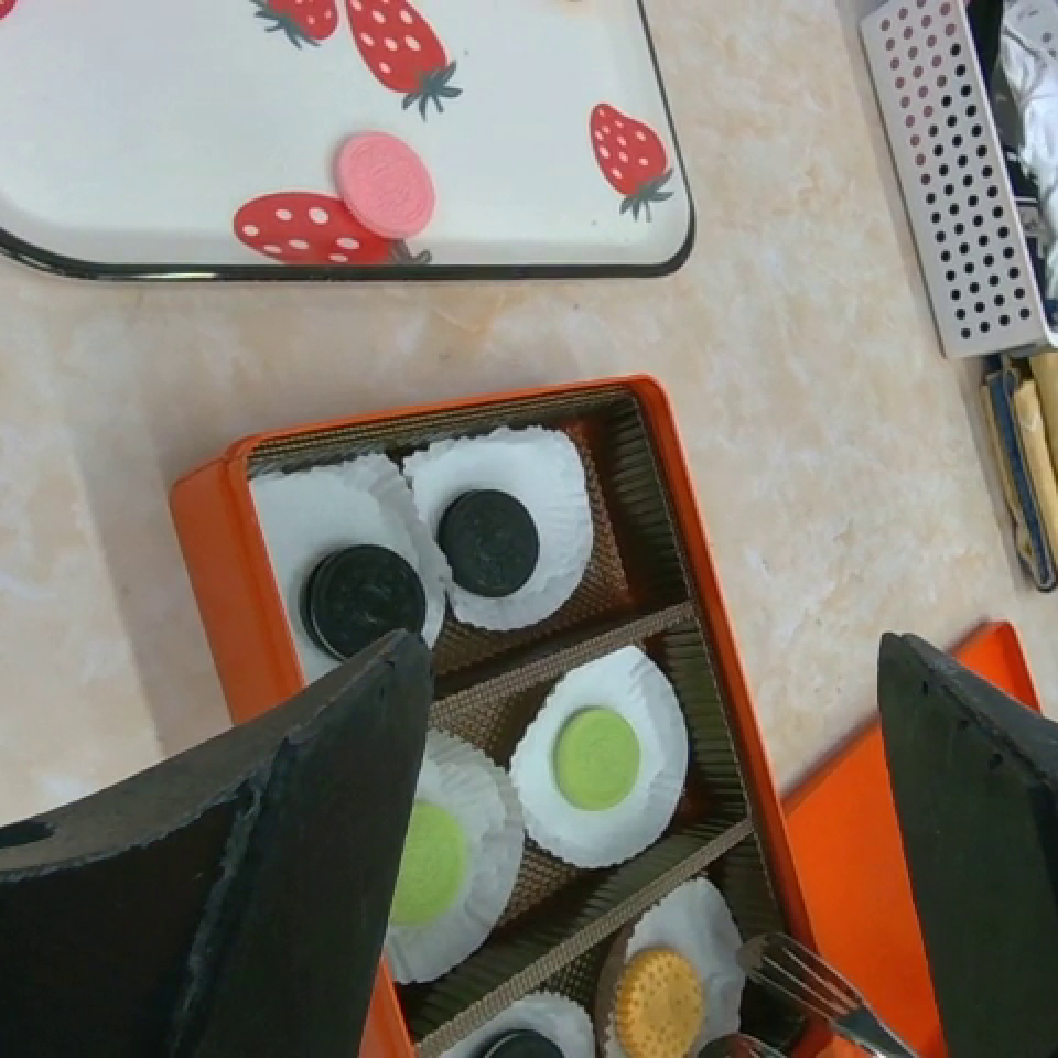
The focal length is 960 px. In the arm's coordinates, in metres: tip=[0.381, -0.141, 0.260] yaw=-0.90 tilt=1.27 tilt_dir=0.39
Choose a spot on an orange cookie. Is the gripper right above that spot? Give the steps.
Orange cookie: at (657, 990)
Going straight down, the gripper lands at: (179, 737)
Error right in the picture ≈ 0.213 m
Error up in the picture ≈ -0.100 m
Picture right, in the arm's axes = (cos(yaw), sin(yaw)) = (cos(-0.90), sin(-0.90)) = (0.622, -0.783)
Picture up, in the arm's axes = (-sin(yaw), cos(yaw)) = (0.783, 0.622)
Move = error right × picture right + error up × picture up = 0.213 × (0.622, -0.783) + (-0.100) × (0.783, 0.622) = (0.054, -0.229) m
Target = tip + move = (0.381, -0.141) + (0.054, -0.229) = (0.435, -0.370) m
Length of the move = √(0.054² + (-0.229)²) = 0.235 m
Lined up (within 0.02 m)? 0.235 ≥ 0.02, so no
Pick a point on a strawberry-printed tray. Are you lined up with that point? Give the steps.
Strawberry-printed tray: at (124, 126)
Going straight down, the gripper lands at: (179, 737)
Error right in the picture ≈ -0.051 m
Error up in the picture ≈ 0.210 m
Picture right, in the arm's axes = (cos(yaw), sin(yaw)) = (cos(-0.90), sin(-0.90)) = (0.622, -0.783)
Picture up, in the arm's axes = (-sin(yaw), cos(yaw)) = (0.783, 0.622)
Move = error right × picture right + error up × picture up = -0.051 × (0.622, -0.783) + 0.210 × (0.783, 0.622) = (0.133, 0.171) m
Target = tip + move = (0.381, -0.141) + (0.133, 0.171) = (0.514, 0.030) m
Length of the move = √(0.133² + 0.171²) = 0.217 m
Lined up (within 0.02 m)? 0.217 ≥ 0.02, so no
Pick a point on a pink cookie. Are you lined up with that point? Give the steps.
Pink cookie: at (384, 181)
Going straight down, the gripper lands at: (179, 737)
Error right in the picture ≈ 0.045 m
Error up in the picture ≈ 0.232 m
Picture right, in the arm's axes = (cos(yaw), sin(yaw)) = (cos(-0.90), sin(-0.90)) = (0.622, -0.783)
Picture up, in the arm's axes = (-sin(yaw), cos(yaw)) = (0.783, 0.622)
Move = error right × picture right + error up × picture up = 0.045 × (0.622, -0.783) + 0.232 × (0.783, 0.622) = (0.210, 0.109) m
Target = tip + move = (0.381, -0.141) + (0.210, 0.109) = (0.591, -0.032) m
Length of the move = √(0.210² + 0.109²) = 0.237 m
Lined up (within 0.02 m)? 0.237 ≥ 0.02, so no
